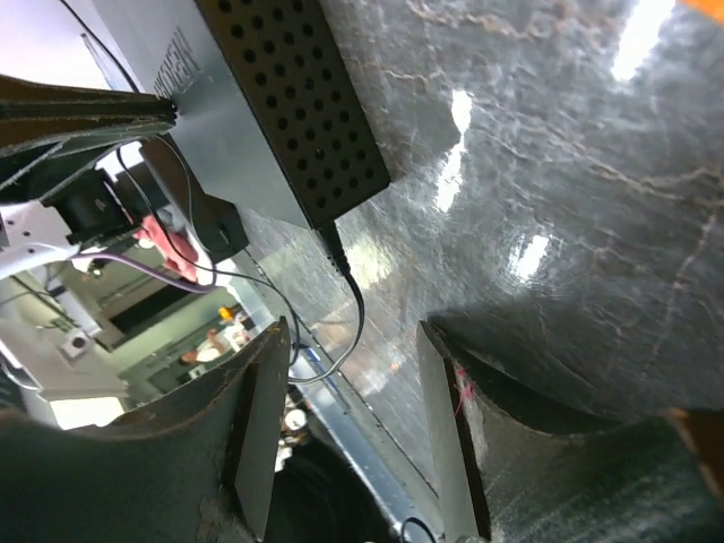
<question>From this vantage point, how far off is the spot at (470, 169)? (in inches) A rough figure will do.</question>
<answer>3 in</answer>
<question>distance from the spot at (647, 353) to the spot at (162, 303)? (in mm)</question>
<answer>6121 mm</answer>
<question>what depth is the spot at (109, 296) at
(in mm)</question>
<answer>5642 mm</answer>
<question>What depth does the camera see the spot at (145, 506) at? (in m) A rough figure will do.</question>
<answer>0.05 m</answer>
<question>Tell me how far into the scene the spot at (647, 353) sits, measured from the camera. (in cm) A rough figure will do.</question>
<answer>7 cm</answer>
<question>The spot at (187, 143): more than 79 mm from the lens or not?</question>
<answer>yes</answer>
